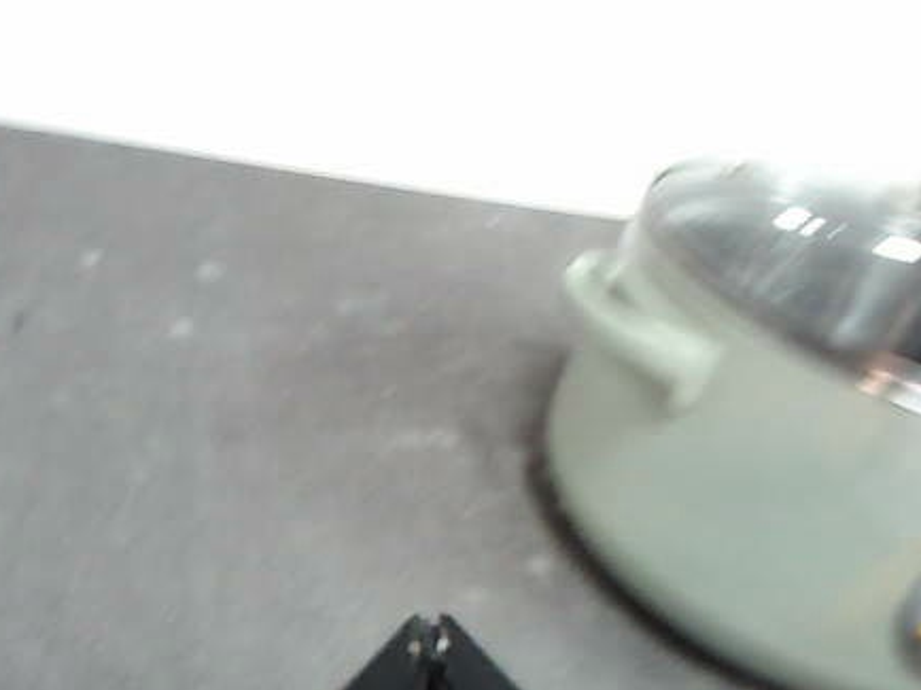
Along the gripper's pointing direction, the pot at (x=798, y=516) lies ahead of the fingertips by 178mm.
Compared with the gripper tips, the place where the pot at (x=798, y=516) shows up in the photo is higher.
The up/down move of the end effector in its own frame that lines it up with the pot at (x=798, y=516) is 60mm down.
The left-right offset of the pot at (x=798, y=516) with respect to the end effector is 123mm to the right.
